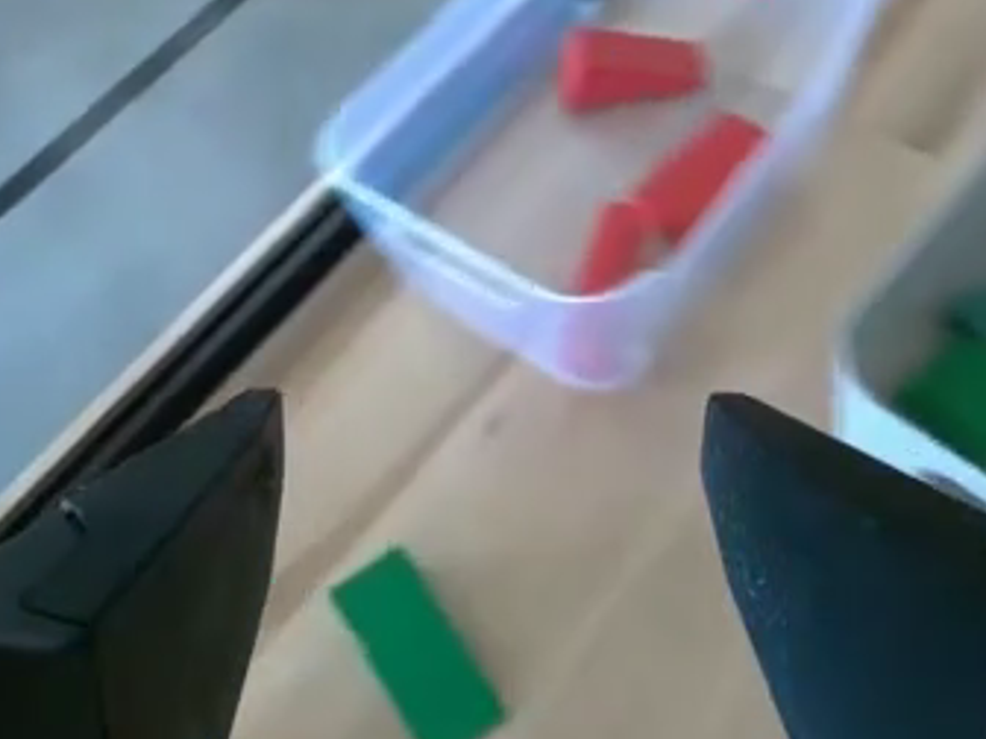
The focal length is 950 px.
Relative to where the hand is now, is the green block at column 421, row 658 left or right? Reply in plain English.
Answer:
Easy: left.
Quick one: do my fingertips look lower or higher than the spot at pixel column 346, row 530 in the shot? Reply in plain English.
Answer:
In the shot, the fingertips appear higher than the spot at pixel column 346, row 530.
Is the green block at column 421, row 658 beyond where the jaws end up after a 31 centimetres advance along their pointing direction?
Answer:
no
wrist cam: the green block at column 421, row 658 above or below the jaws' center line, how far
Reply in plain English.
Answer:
Go 18 centimetres down.
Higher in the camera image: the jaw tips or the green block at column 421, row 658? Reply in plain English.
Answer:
In the camera image, the jaw tips appear higher than the green block at column 421, row 658.
